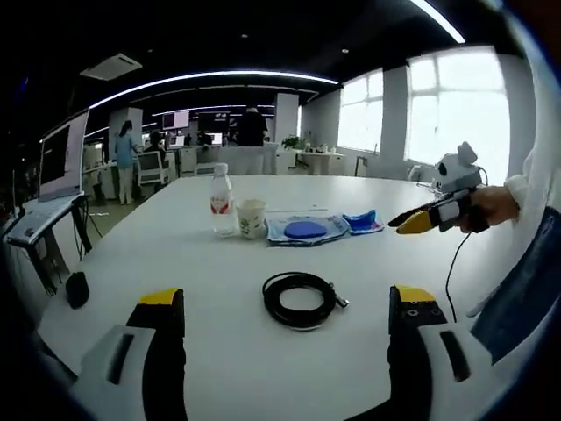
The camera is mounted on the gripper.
Find the depth of the spot at pixel x=263, y=296. Measure in cm. No need to be exact.
Answer:
27
Is it the spot at pixel x=350, y=239 or the spot at pixel x=205, y=335 that's farther from the camera?
Answer:
spot at pixel x=350, y=239
Looking at this photo, is the spot at pixel x=391, y=137 farther from the camera than the spot at pixel x=214, y=139? True or false?
Answer:
false
What is the depth value of the spot at pixel x=160, y=152 (cm)? No need to be exact.
Answer:
223
